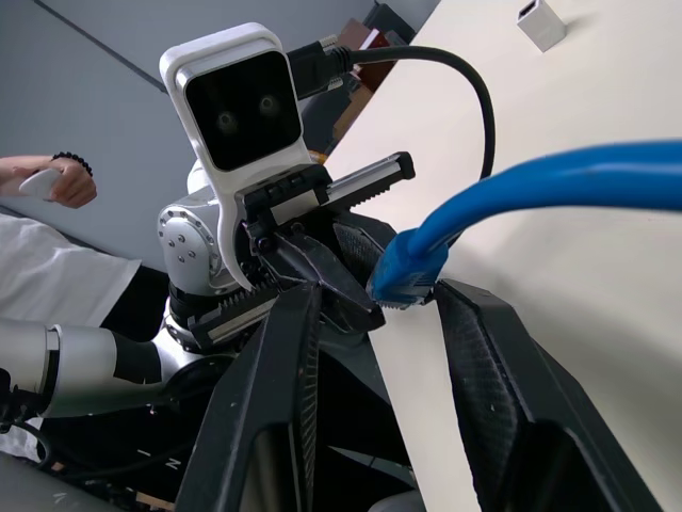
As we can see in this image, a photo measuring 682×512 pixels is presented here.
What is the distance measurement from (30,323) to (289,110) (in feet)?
0.82

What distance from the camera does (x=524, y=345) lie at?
6.7cm

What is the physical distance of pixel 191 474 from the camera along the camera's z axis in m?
0.06

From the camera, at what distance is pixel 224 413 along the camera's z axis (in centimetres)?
6.0

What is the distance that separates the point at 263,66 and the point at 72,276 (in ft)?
2.91

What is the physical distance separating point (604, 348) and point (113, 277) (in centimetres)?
92.2

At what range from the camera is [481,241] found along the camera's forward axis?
291mm

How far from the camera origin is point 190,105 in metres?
0.14

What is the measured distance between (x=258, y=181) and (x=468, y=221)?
0.12 meters

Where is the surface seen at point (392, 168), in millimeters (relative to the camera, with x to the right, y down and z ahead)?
(23, -38, 178)

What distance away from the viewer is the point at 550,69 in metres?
0.33

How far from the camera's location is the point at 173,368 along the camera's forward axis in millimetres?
307

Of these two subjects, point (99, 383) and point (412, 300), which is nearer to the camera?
point (412, 300)

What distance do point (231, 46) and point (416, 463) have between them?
0.23 meters

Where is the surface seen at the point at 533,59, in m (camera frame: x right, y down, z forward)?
(0.165, -0.167, 0.352)

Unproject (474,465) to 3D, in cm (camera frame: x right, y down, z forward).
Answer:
(2.4, 3.7, 7.4)

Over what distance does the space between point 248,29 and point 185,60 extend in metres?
0.03

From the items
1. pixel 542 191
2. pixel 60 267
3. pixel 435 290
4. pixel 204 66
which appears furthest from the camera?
pixel 60 267

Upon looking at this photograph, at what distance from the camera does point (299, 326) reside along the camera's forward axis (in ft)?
0.24

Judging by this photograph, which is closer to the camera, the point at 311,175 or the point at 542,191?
the point at 542,191

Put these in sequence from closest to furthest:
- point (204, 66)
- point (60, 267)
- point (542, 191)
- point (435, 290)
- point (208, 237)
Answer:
point (542, 191)
point (435, 290)
point (204, 66)
point (208, 237)
point (60, 267)

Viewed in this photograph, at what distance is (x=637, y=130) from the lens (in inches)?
9.04

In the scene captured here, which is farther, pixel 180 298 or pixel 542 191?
pixel 180 298
